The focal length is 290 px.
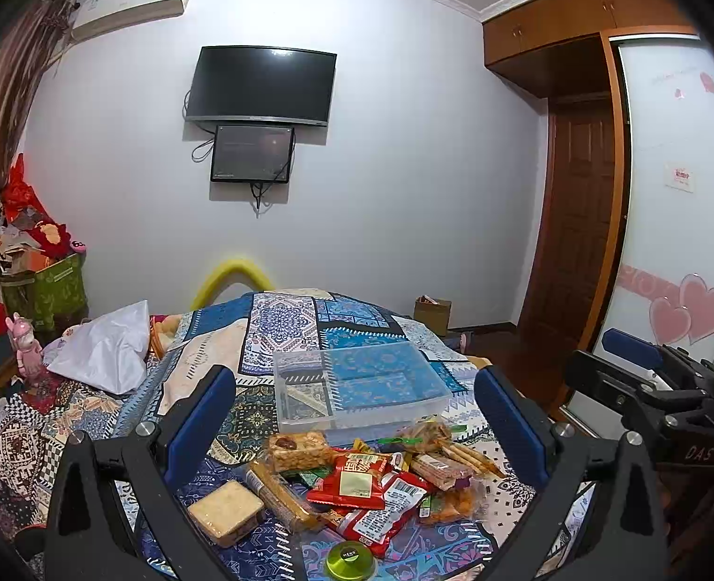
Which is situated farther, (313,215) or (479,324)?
(479,324)

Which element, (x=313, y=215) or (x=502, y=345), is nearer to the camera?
(x=313, y=215)

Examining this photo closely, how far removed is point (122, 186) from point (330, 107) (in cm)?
120.8

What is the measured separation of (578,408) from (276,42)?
2438mm

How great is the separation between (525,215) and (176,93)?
2.494 meters

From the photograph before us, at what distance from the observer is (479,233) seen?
185.8 centimetres

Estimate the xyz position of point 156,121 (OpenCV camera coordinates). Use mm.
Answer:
(-1043, -869, 1031)

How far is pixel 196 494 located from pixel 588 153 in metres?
2.455

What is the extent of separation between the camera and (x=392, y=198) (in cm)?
158.3

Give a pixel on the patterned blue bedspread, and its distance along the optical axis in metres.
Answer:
(285,320), 0.678 metres

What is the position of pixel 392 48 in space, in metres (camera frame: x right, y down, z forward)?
(0.215, -1.431, 1.259)

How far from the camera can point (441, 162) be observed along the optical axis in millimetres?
1598

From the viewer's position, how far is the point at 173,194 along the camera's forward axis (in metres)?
1.204

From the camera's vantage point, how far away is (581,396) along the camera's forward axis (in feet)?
3.306

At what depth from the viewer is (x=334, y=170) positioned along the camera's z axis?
1434mm

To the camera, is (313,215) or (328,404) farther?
(313,215)

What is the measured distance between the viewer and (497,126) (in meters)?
1.631

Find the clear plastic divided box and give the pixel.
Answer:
(360,386)

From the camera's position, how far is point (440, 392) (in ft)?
1.403
